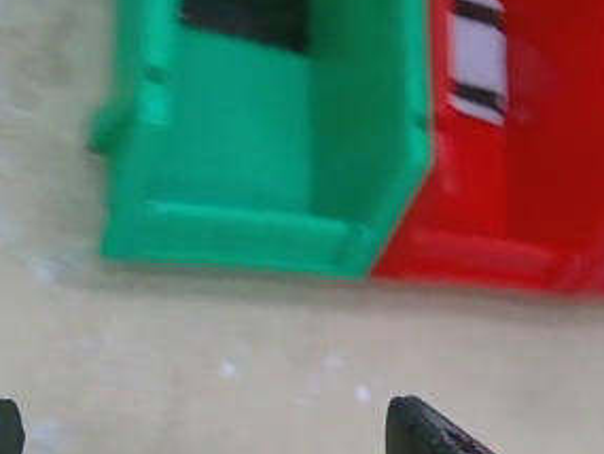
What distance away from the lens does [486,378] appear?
1.406ft

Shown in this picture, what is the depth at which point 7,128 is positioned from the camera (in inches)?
12.98

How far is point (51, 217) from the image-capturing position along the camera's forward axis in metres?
0.332

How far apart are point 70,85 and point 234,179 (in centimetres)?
8.2

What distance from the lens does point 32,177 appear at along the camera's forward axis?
0.331m

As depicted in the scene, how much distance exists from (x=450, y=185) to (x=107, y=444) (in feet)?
0.719

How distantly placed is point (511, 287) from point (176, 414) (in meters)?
0.177

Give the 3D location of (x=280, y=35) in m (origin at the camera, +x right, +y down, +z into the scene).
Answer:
(-0.011, -0.091, 0.398)

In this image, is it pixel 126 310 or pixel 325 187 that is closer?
pixel 126 310

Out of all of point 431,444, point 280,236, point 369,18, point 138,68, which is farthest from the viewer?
point 369,18

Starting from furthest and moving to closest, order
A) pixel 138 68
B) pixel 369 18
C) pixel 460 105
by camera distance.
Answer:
pixel 460 105
pixel 369 18
pixel 138 68

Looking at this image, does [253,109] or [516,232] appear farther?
[516,232]

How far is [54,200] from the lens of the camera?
0.333m

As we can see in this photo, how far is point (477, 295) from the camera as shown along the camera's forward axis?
1.431 ft

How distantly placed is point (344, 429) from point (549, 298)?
151 millimetres

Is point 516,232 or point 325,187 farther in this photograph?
point 516,232

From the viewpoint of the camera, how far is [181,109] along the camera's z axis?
0.368 meters

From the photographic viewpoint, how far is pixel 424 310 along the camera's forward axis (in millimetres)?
417

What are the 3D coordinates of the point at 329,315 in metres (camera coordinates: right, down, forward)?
(0.012, 0.042, 0.389)

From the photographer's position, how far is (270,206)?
0.382 m

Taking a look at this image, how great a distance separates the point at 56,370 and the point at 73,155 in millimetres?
89

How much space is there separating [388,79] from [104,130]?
118 millimetres

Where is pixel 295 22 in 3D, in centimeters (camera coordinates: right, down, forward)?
(-0.4, -9.8, 40.3)
